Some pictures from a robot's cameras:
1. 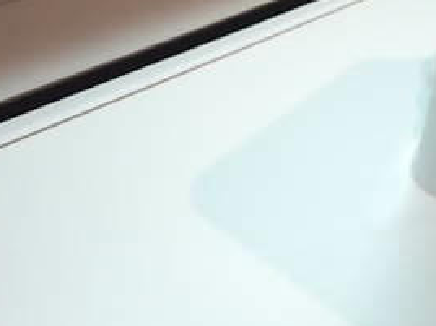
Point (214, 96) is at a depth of 36 centimetres.
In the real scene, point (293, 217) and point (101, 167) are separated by 9 centimetres, point to point.
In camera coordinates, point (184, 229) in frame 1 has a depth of 30 centimetres.
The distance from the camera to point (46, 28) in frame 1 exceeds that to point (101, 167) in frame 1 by 8 centimetres.
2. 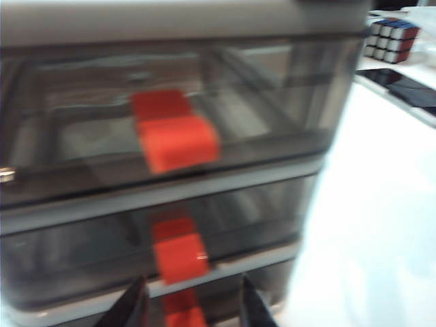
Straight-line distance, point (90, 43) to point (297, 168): 8 centimetres.
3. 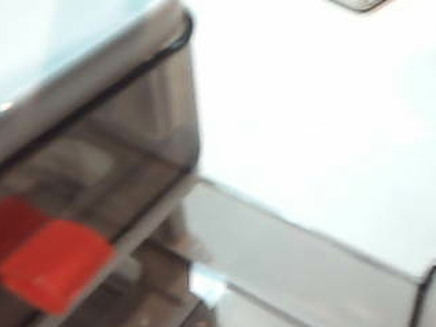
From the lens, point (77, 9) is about 13 centimetres away.
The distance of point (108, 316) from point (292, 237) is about 12 centimetres.
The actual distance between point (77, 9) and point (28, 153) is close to 3 centimetres.
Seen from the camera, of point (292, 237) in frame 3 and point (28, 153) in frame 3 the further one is point (292, 237) in frame 3.
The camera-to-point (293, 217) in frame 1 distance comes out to 30 centimetres.
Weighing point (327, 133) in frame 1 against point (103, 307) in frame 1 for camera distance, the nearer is point (103, 307) in frame 1.
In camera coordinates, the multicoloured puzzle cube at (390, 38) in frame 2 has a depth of 52 centimetres.
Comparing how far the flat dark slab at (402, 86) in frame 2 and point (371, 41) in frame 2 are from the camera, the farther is point (371, 41) in frame 2.
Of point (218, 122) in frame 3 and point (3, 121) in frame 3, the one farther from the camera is point (218, 122) in frame 3.
